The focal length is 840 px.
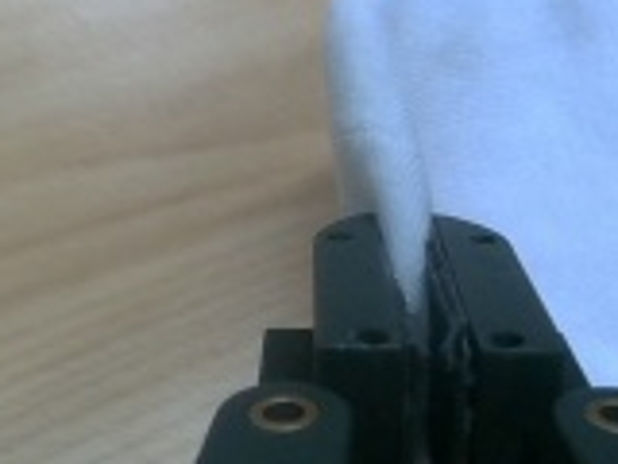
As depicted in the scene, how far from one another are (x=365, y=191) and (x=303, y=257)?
2.3cm

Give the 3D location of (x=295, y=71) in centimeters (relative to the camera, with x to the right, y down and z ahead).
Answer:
(-0.2, -2.9, 15.5)

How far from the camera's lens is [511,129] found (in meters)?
0.14

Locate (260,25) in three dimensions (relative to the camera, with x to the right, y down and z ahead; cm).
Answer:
(-0.9, -3.8, 16.2)

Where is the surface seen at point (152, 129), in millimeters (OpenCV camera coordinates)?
(-26, -17, 147)

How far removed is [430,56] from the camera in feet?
0.45

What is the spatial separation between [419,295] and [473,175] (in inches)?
1.39

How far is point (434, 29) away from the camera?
5.49 inches

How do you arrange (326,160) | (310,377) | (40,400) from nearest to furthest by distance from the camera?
1. (310,377)
2. (40,400)
3. (326,160)

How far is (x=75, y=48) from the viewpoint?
15.6 cm

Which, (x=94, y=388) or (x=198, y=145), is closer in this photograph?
(x=94, y=388)

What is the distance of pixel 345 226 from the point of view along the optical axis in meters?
0.11

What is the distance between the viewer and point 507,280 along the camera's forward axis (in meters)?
0.09

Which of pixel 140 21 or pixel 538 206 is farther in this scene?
pixel 140 21

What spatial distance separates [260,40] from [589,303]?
3.06 inches

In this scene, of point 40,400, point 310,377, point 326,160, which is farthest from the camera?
point 326,160

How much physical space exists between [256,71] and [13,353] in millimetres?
66

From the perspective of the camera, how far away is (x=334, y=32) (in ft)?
0.42

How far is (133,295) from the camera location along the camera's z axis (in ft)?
0.42

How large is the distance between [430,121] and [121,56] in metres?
0.06

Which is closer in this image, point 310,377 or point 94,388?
point 310,377

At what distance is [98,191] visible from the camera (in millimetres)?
139

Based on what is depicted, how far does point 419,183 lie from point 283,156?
1.50 inches
